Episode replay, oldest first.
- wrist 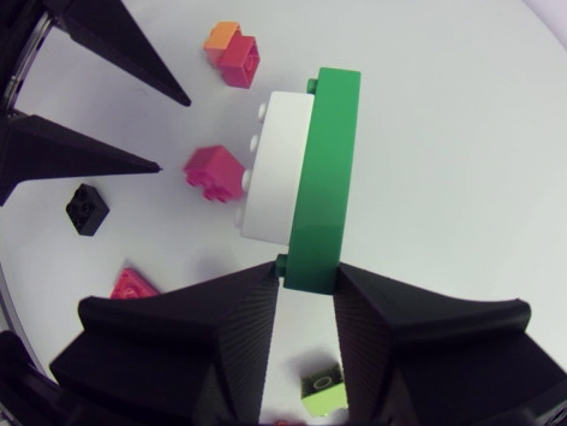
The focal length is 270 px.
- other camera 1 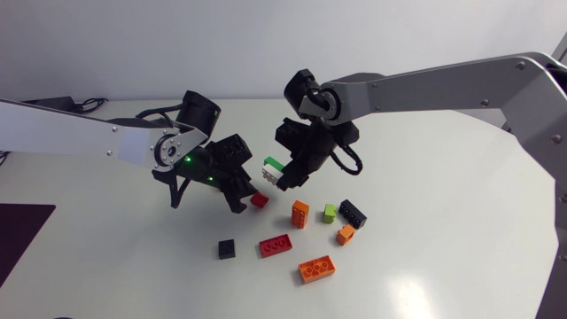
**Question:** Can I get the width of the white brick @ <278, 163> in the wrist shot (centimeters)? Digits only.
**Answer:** 2.2

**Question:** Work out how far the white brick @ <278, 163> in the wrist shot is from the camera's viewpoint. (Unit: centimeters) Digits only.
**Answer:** 12.1

